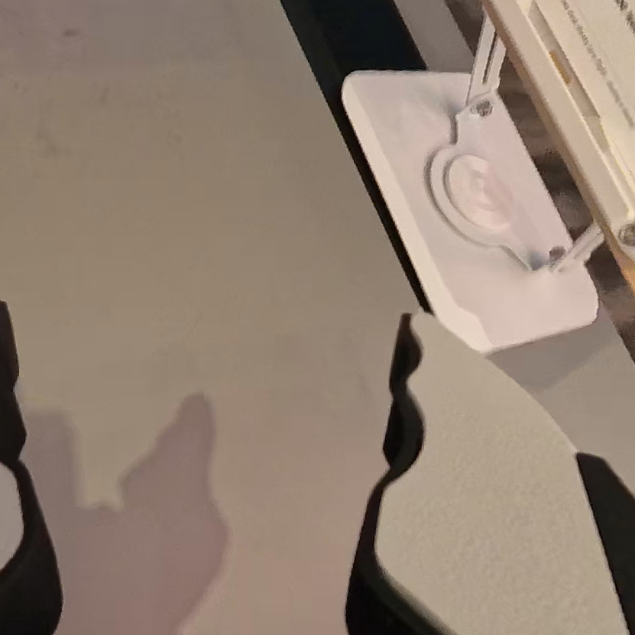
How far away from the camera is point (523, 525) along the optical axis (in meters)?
0.081

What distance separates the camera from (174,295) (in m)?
0.338

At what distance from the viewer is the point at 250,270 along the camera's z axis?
37.2cm

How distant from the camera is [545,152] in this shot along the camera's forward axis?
2.011 metres

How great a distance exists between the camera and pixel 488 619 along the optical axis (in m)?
0.068

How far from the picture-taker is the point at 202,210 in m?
0.370

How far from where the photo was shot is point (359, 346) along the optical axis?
39.1cm

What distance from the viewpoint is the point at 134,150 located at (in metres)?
0.361

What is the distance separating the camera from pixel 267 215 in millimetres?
395
